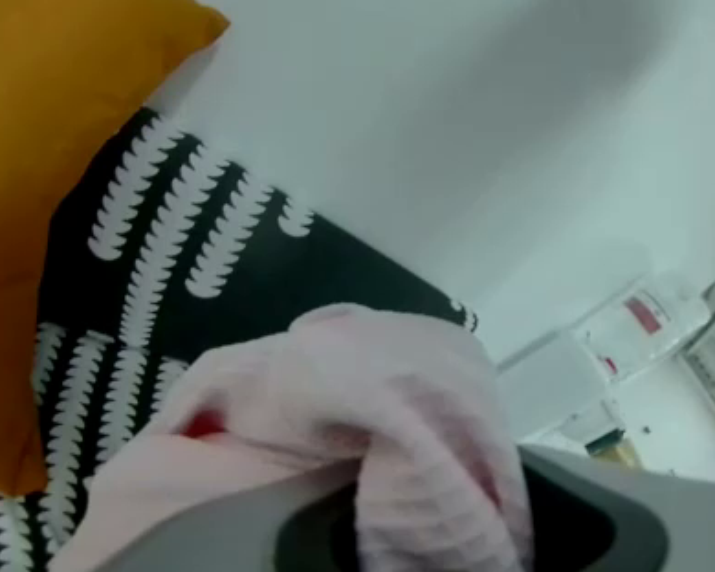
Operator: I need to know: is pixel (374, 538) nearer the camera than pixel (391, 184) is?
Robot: yep
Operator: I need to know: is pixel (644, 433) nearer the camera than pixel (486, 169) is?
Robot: nope
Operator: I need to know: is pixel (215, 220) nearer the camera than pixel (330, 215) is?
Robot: yep
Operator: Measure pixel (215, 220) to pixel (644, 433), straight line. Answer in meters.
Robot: Straight line: 7.264 meters.
